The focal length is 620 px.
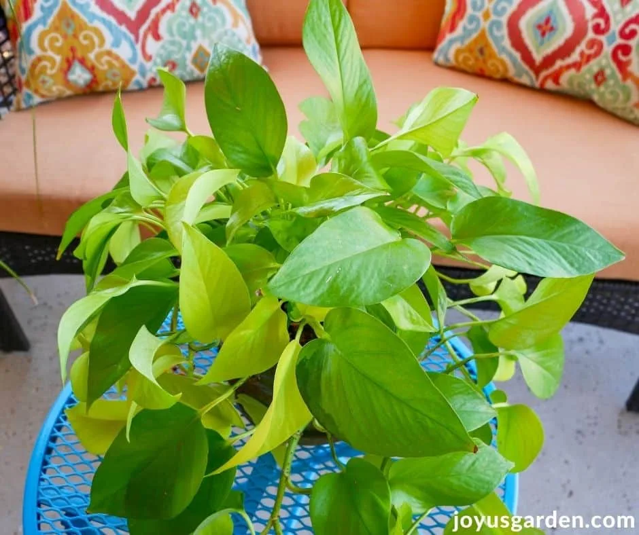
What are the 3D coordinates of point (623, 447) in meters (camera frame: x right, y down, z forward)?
(0.61, 0.36, 1.24)

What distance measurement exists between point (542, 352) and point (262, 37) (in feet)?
3.94

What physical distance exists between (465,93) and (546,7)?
92 cm

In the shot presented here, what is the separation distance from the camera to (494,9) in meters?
1.32

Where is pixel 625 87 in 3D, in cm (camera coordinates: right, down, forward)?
(60, -36, 122)

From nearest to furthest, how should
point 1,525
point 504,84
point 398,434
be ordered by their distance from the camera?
point 398,434 < point 1,525 < point 504,84

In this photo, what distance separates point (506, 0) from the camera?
1.31m

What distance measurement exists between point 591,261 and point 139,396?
301 mm

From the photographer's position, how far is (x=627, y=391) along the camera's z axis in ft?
4.38

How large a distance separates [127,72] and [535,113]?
2.78ft

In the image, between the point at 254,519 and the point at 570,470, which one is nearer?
the point at 254,519

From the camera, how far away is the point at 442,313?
0.49 m

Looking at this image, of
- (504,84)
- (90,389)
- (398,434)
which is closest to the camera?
(398,434)

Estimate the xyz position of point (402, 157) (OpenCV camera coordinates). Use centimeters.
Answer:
(6, -8, 46)

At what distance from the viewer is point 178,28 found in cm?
128

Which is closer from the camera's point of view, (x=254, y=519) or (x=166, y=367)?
(x=166, y=367)

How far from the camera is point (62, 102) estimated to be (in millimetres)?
1281

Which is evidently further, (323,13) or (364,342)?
(323,13)

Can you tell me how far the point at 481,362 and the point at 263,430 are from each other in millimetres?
295

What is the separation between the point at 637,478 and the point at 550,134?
690 millimetres

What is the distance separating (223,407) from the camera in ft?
1.68

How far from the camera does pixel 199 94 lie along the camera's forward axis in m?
1.32

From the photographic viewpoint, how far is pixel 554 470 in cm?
120
